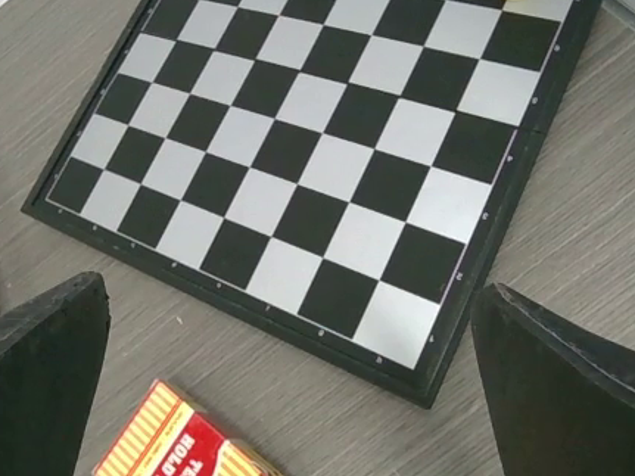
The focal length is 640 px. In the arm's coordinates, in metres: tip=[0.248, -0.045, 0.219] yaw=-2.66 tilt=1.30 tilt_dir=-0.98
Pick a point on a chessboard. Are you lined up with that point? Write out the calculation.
Chessboard: pixel (295, 155)
Where the gripper would land if lowered straight down: (437, 399)
Offset right in the picture ≈ -0.075 m
Offset up in the picture ≈ 0.148 m
Picture right, in the arm's axes = (cos(yaw), sin(yaw)) = (cos(-2.66), sin(-2.66)) = (-0.886, -0.463)
Picture up, in the arm's axes = (-sin(yaw), cos(yaw)) = (0.463, -0.886)
Move = offset right × picture right + offset up × picture up = -0.075 × (-0.886, -0.463) + 0.148 × (0.463, -0.886) = (0.135, -0.096) m
Goal = tip + move = (0.248, -0.045) + (0.135, -0.096) = (0.383, -0.141) m
Distance to move = √(0.135² + (-0.096)²) = 0.166 m
Lined up (within 0.02 m)? 0.166 ≥ 0.02, so no
